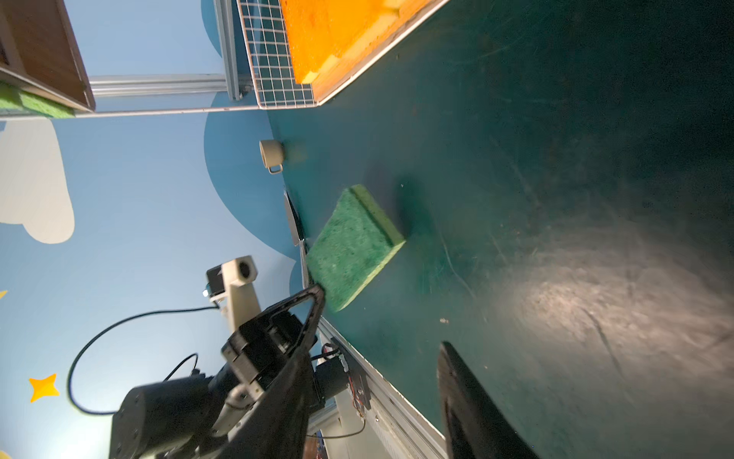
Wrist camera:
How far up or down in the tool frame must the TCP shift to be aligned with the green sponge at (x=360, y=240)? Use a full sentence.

The gripper's vertical error to the green sponge at (x=360, y=240), expressed in its own frame, is 4.0cm down.

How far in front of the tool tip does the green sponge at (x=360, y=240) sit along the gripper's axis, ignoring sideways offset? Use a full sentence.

Measured along the approach axis, the fingertips are short of the green sponge at (x=360, y=240) by 14.8cm.

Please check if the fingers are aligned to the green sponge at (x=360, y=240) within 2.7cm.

no

